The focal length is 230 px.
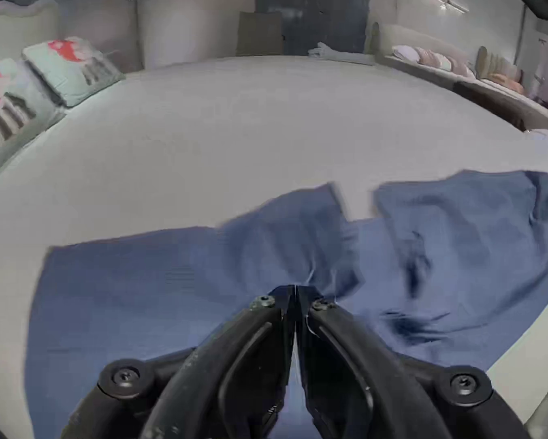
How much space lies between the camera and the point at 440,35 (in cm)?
203.1

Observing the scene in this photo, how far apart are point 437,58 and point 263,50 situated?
7.475 ft

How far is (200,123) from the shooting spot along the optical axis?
32.2 cm

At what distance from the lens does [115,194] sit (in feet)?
0.68

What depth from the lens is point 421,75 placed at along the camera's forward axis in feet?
5.37

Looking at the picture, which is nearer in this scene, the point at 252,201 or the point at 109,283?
the point at 109,283

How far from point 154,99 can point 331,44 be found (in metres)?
2.78

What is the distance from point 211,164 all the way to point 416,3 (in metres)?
3.76

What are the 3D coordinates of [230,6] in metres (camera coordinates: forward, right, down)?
(1.781, -0.574, -2.304)

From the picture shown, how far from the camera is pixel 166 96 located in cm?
46.1

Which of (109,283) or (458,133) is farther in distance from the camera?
(458,133)

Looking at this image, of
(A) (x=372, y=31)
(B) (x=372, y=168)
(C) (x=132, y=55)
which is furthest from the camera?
(A) (x=372, y=31)

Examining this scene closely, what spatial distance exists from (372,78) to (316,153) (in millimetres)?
613

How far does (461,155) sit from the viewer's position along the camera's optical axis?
0.25 meters

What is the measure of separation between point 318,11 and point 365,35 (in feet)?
2.38

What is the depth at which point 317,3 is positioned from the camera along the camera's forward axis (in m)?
1.85

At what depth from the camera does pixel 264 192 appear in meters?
0.20

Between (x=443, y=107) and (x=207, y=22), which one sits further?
(x=207, y=22)

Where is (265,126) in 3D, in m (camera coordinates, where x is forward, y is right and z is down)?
(0.303, -0.014, -0.129)

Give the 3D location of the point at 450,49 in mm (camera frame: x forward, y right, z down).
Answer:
(2045, 2565, -2474)

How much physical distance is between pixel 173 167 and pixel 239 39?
6.047 feet

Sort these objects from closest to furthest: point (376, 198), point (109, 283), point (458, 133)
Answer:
1. point (109, 283)
2. point (376, 198)
3. point (458, 133)

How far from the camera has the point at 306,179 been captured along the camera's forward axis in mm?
211
